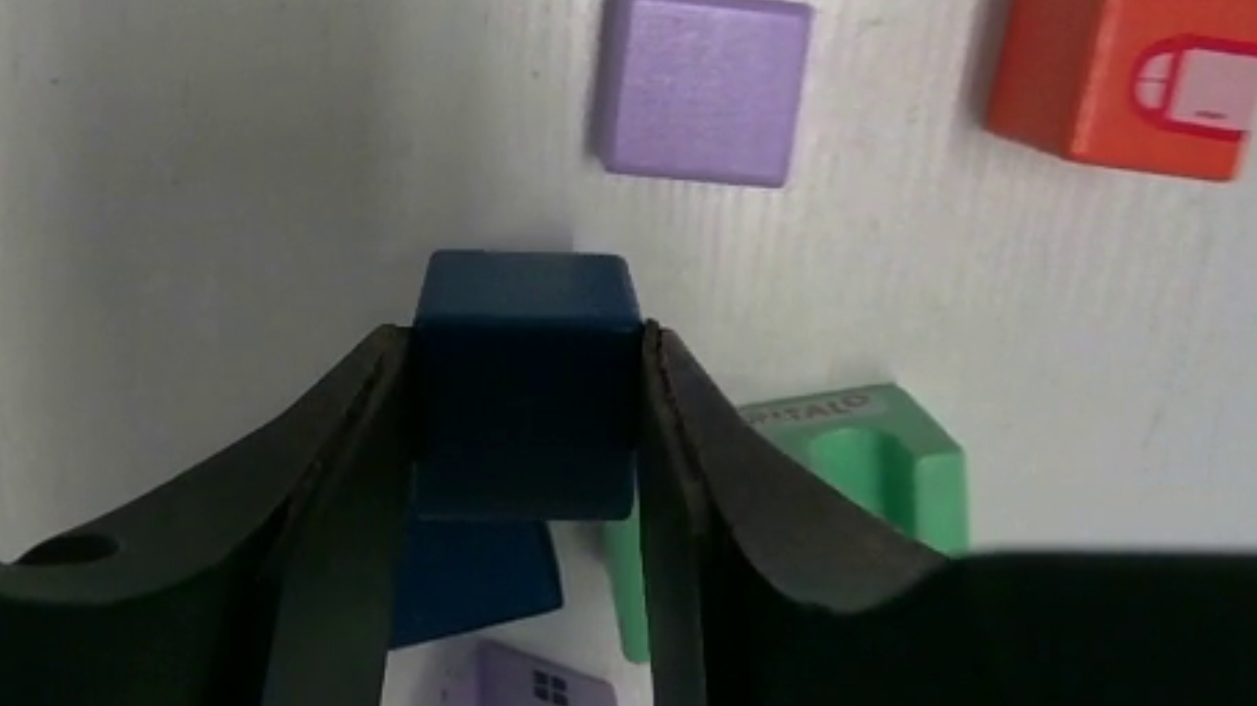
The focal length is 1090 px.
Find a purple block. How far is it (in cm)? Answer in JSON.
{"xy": [699, 92], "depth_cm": 17.2}
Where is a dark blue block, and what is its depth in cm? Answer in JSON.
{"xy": [472, 577], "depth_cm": 18.8}
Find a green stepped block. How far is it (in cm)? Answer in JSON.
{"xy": [865, 438], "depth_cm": 18.5}
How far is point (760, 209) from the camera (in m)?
0.192
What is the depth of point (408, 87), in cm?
18.2
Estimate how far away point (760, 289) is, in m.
0.196
